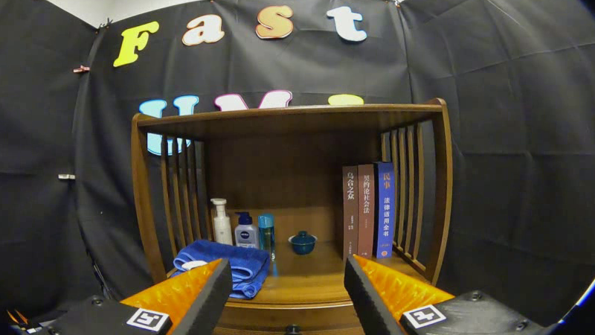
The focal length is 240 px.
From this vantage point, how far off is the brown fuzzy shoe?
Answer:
I don't see the brown fuzzy shoe anywhere in the frame.
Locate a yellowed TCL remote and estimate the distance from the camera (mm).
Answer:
There isn't a yellowed TCL remote in this view.
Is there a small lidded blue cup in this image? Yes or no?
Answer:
Yes
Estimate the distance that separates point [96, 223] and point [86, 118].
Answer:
680 millimeters or so.
